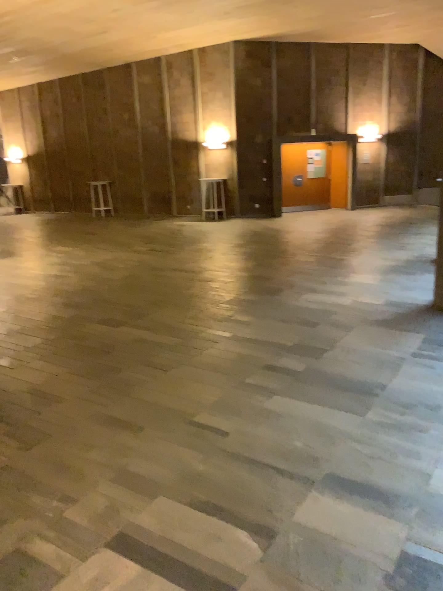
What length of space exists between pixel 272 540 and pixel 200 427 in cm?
99

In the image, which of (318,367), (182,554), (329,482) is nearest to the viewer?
(182,554)

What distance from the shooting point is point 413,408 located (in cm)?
302

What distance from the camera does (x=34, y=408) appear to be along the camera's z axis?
10.6 ft

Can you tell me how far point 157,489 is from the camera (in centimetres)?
238

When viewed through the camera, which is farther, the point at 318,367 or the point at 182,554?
the point at 318,367

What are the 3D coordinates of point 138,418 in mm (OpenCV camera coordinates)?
(-511, 802, 3053)

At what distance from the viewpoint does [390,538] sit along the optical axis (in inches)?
78.3

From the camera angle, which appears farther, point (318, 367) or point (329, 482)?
point (318, 367)

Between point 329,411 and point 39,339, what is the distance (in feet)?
9.19

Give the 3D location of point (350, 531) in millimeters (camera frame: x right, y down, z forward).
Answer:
(541, 1004, 2035)

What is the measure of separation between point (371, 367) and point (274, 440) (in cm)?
127

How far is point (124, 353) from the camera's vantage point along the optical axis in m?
4.13

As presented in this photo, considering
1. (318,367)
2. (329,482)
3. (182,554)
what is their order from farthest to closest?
1. (318,367)
2. (329,482)
3. (182,554)

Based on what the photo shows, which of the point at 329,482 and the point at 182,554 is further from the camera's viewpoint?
the point at 329,482

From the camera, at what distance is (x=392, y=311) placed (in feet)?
16.1

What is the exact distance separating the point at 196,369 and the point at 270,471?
4.55ft

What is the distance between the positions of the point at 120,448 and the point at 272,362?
1.49 metres

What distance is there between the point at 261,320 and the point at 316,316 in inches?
22.0

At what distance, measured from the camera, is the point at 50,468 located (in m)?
2.56

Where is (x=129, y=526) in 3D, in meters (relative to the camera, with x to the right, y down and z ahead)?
(-0.40, 1.03, 2.13)

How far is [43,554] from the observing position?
6.53 feet

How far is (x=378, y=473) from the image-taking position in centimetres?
241
